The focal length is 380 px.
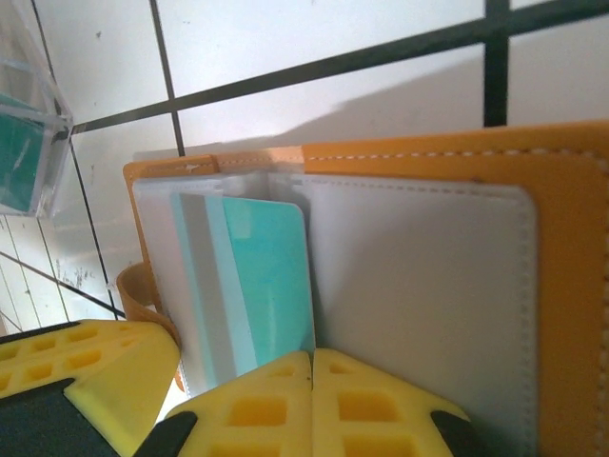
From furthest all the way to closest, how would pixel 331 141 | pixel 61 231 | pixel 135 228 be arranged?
1. pixel 61 231
2. pixel 135 228
3. pixel 331 141

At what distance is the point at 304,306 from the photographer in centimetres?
8.8

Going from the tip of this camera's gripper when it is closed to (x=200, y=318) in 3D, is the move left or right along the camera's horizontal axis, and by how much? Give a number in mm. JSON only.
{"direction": "left", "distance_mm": 36}

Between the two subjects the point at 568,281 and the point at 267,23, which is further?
the point at 267,23

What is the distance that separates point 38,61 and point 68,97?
27 millimetres

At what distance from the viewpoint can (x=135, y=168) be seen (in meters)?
0.143

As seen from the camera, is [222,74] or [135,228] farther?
[135,228]

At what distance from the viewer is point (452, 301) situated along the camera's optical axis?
2.49 inches

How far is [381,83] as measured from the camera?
0.077 meters

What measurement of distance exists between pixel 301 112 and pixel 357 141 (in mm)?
22

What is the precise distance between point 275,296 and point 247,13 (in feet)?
0.234

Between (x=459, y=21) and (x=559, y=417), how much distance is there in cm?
6.6

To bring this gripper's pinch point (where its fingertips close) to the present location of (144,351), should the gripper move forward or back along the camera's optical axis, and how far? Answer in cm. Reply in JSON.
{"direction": "forward", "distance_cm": 3.5}

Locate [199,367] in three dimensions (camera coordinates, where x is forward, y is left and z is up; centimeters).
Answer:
(13.5, 3.8, -4.9)

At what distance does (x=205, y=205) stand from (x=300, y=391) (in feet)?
0.183

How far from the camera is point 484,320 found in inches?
2.37

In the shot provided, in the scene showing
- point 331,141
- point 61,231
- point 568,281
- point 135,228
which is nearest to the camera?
point 568,281

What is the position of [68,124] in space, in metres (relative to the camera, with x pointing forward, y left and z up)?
(0.182, 0.115, 0.053)

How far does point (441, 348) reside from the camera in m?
0.067

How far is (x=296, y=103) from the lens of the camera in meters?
0.092

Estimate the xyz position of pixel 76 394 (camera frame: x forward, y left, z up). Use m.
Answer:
(0.105, 0.064, -0.046)

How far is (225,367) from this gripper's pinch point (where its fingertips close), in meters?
0.040

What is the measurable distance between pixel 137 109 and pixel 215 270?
0.248ft

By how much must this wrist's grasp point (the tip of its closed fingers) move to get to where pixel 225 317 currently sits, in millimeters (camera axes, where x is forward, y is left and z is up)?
(17, 25, 9)

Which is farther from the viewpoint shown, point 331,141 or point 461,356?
point 331,141

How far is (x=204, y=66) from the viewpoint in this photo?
110mm

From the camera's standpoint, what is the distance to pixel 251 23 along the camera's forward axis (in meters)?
0.094
